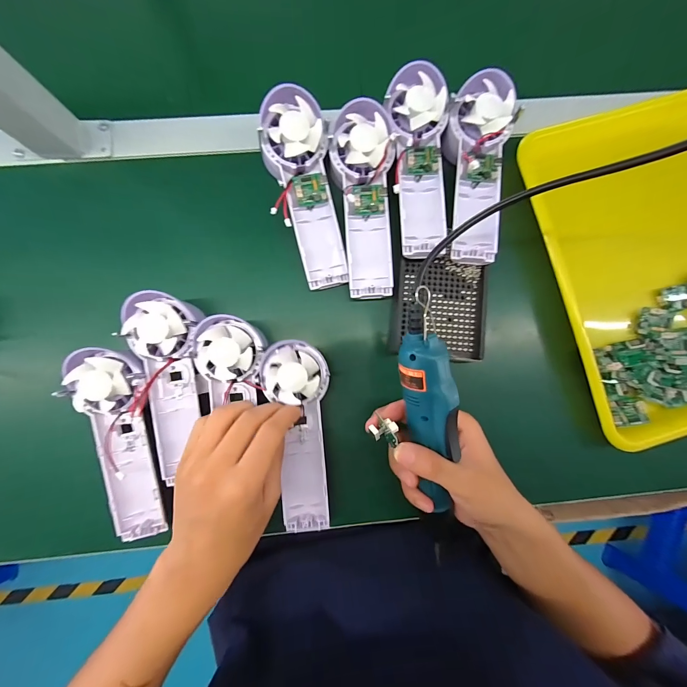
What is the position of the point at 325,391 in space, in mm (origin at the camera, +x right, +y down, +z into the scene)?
(-17, 46, 295)

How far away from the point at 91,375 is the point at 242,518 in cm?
18.7

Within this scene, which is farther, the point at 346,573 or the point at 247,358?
the point at 346,573

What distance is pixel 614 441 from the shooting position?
0.305 m

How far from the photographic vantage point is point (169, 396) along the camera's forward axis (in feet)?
0.964

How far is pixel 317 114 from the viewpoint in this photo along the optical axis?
0.290 meters

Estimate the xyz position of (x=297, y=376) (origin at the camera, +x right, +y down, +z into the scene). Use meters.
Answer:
(-0.041, 0.030, 0.277)

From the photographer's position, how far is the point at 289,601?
1.088 ft

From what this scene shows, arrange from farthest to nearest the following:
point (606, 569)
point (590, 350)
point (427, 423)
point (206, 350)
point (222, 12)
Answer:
point (606, 569), point (222, 12), point (590, 350), point (206, 350), point (427, 423)

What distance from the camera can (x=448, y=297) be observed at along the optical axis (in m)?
0.319

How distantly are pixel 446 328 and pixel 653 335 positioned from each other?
0.216 metres

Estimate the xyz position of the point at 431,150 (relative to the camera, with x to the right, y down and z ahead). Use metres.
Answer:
(0.086, -0.188, 0.302)

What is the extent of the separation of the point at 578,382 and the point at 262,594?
0.407m

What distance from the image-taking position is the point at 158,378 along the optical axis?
0.291 metres

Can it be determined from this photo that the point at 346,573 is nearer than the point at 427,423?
No

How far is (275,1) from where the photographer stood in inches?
23.02

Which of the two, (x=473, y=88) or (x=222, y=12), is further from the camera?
(x=222, y=12)

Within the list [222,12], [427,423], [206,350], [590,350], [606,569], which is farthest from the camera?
[606,569]

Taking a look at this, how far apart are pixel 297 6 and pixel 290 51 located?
6.6 centimetres

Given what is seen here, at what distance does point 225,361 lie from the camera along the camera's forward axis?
27.5cm

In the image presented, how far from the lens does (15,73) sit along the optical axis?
0.852ft

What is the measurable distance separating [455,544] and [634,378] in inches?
9.79

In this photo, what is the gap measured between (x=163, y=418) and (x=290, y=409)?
129 millimetres
